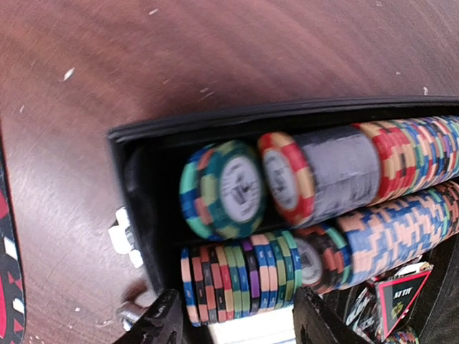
Operator: Relative to the gripper, how far over to the left or right is the black case at (152, 150)?
(A) left 0.032 m
(B) right 0.032 m
Robot: (A)
Operator: The black case at (152, 150) - up or down from the gripper's centerline in the wrist image?
(A) up
(B) down
Robot: (A)
Operator: How far does the camera sit from the black case at (152, 150)?
(A) 0.088 m
(B) 0.132 m
Robot: (A)
